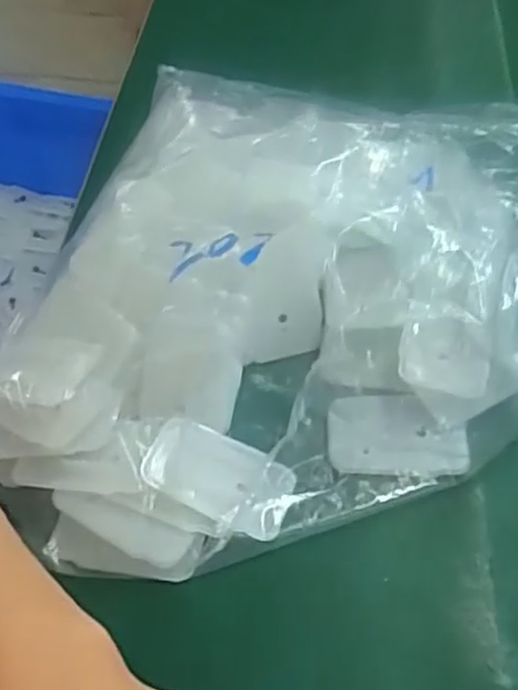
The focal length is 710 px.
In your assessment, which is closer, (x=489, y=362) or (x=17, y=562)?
(x=17, y=562)

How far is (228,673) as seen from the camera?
314mm

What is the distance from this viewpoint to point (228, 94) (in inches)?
18.59

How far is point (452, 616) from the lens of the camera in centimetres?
31.1

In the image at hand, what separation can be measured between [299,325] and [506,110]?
0.643 feet

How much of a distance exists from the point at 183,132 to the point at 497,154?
18.4cm

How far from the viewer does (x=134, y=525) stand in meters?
0.327

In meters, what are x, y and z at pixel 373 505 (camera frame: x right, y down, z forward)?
(0.054, 0.075, 0.335)

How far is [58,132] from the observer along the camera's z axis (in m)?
0.725

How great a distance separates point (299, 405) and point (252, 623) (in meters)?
0.101

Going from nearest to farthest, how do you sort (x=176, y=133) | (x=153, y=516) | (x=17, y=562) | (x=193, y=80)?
1. (x=17, y=562)
2. (x=153, y=516)
3. (x=176, y=133)
4. (x=193, y=80)

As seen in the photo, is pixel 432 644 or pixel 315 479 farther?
pixel 315 479

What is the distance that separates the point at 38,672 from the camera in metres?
0.252

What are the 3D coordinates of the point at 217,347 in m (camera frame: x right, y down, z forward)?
(-0.021, 0.001, 0.364)

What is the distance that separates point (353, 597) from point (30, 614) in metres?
0.137

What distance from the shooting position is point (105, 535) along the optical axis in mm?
328

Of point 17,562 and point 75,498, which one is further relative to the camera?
point 75,498

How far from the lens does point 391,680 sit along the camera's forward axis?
30.4 centimetres

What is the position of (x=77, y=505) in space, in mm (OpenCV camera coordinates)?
(-83, 73, 333)

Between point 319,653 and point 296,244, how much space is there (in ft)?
0.640

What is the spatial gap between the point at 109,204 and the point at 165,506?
0.556ft

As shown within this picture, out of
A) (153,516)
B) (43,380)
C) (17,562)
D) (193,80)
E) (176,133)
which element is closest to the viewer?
(17,562)

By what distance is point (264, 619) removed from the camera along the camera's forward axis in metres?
0.321
